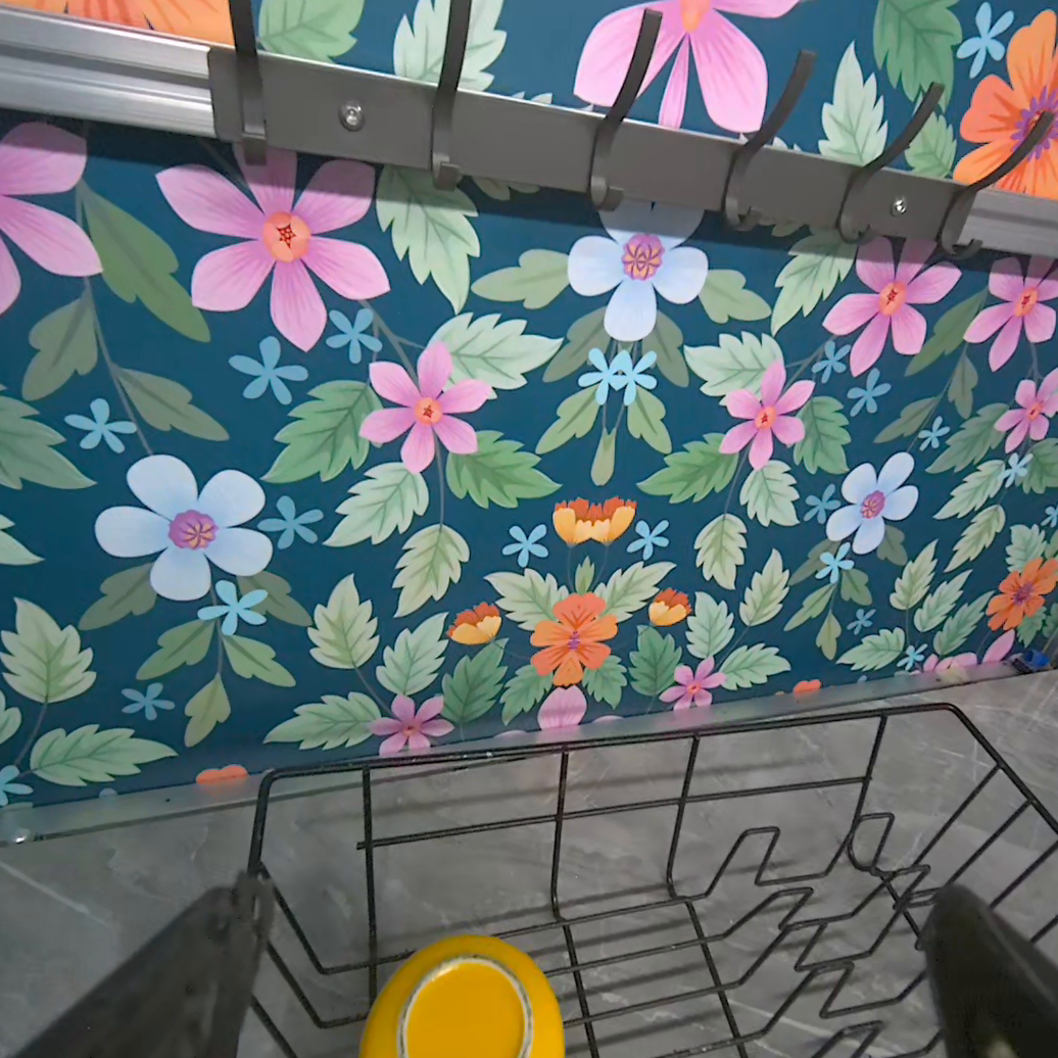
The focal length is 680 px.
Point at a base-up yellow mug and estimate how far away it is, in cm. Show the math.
Pixel: (464, 1024)
Edge pixels: (362, 1039), (564, 1039)
Size in the image = 564 - 362 = 202 px
Real size ~ 7.7 cm
Distance from the camera = focal length * real size / size in the image = 680 * 7.7 / 202 = 25.9 cm
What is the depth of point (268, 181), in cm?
32.3
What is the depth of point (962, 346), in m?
0.517
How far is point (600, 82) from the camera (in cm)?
34.3
